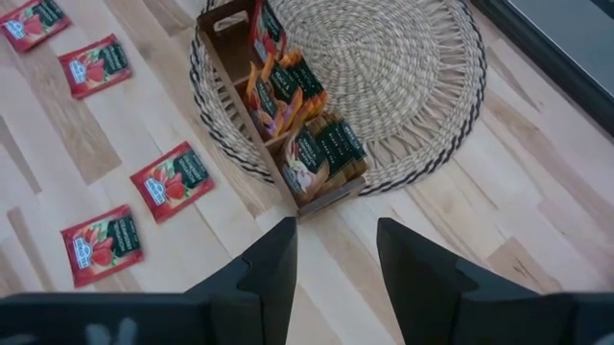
Q1. Is the gripper's left side, from the camera's view, the side facing the red tea sachet at (x=101, y=241)?
A1. Yes

Q2. Which side edge of the image, left or right, would the strawberry sachet at (x=94, y=66) reach if pushed sideways along the longest route out?
A2. Right

Q3. Is the gripper's left side, from the camera's view, the side facing the red tea sachet at (x=101, y=241)?
A3. Yes

